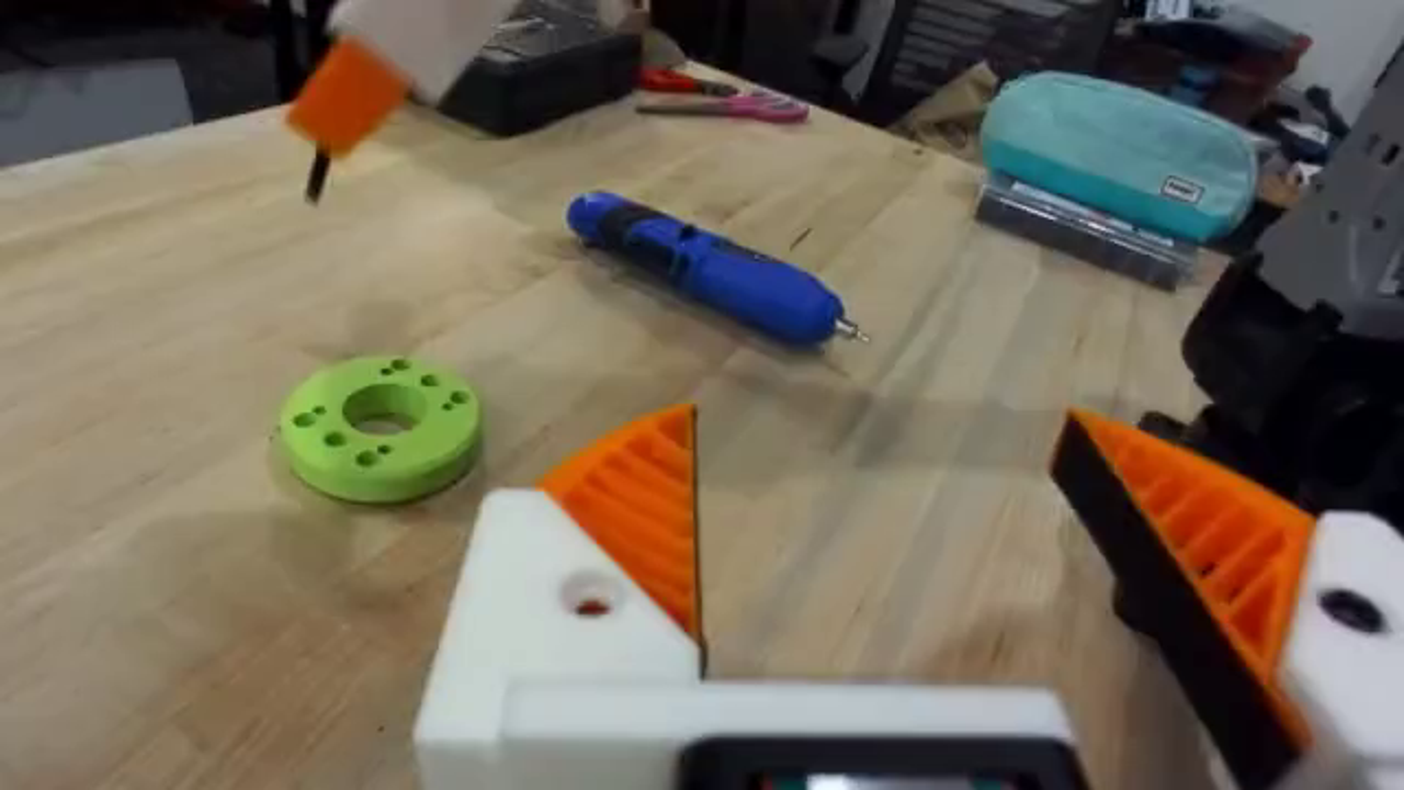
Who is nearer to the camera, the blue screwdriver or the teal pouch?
blue screwdriver
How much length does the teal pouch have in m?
0.235
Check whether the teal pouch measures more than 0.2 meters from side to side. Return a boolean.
False
